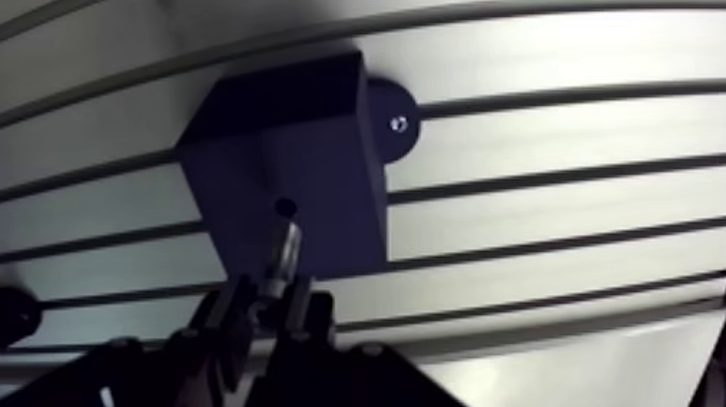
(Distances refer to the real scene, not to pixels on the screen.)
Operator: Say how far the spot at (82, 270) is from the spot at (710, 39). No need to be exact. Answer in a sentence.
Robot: Between the spot at (82, 270) and the spot at (710, 39), the distance is 0.42m.
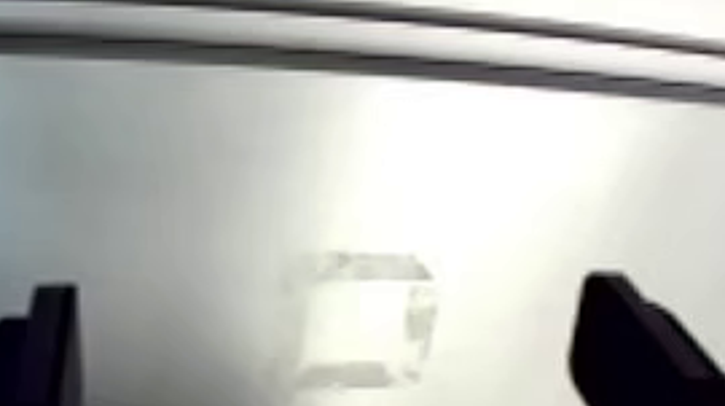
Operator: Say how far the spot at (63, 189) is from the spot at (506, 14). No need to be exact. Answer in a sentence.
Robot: Between the spot at (63, 189) and the spot at (506, 14), the distance is 0.25m.
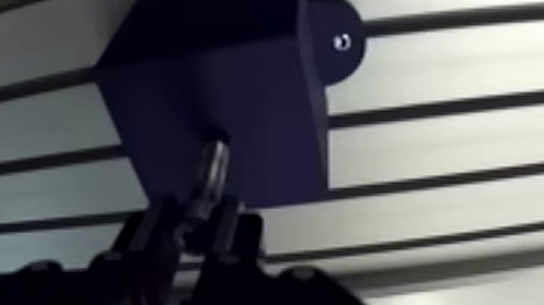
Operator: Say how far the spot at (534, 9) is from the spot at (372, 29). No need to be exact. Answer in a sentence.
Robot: Between the spot at (534, 9) and the spot at (372, 29), the distance is 0.08m.
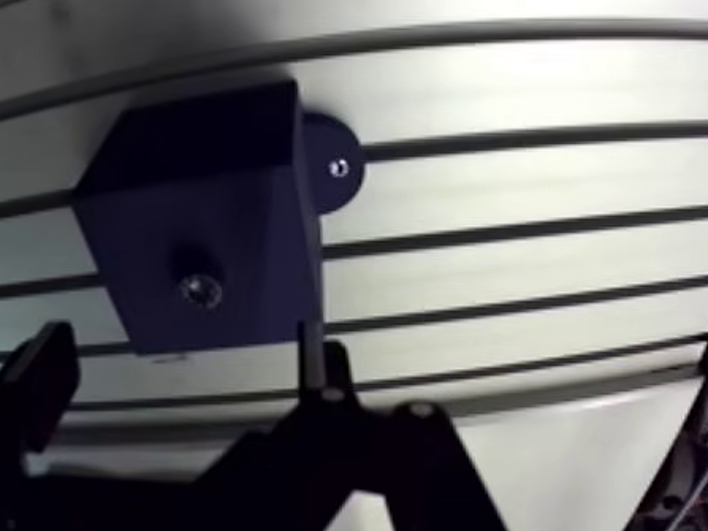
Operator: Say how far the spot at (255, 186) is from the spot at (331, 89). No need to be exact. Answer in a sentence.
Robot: Between the spot at (255, 186) and the spot at (331, 89), the distance is 0.08m.
